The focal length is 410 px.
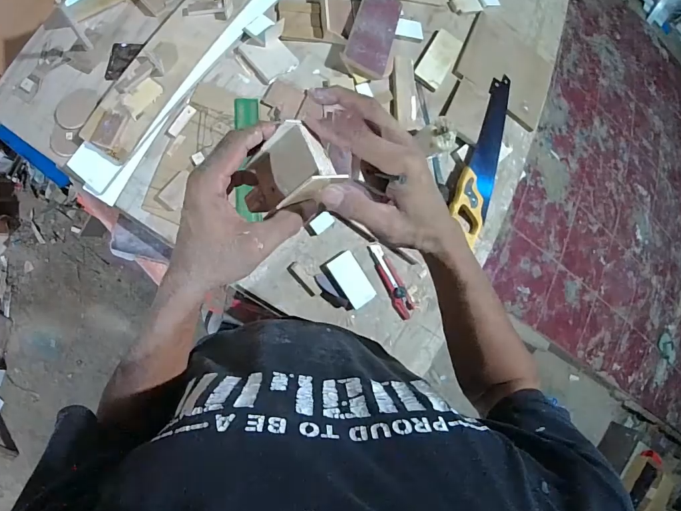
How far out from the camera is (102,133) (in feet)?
2.05

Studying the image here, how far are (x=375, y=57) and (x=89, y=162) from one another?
60.9cm

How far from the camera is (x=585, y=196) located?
1.73 metres

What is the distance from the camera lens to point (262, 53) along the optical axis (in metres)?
0.73

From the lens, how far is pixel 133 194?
694mm

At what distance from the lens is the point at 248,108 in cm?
74.0

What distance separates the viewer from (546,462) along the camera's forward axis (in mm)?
246

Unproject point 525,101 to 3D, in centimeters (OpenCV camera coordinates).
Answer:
(47.4, -36.5, 89.6)

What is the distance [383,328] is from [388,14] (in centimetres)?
65.8

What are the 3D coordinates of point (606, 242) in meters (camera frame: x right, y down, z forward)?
(1.356, -0.034, 1.753)

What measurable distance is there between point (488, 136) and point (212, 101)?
0.60 m

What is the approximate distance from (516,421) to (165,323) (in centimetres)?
33.6

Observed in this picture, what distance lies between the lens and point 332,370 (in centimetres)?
36.9

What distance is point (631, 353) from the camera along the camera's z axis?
1797 millimetres

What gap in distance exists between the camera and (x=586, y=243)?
1.70m

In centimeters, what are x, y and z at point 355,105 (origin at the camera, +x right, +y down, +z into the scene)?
(1.4, -11.5, 30.4)

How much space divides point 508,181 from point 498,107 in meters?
0.17
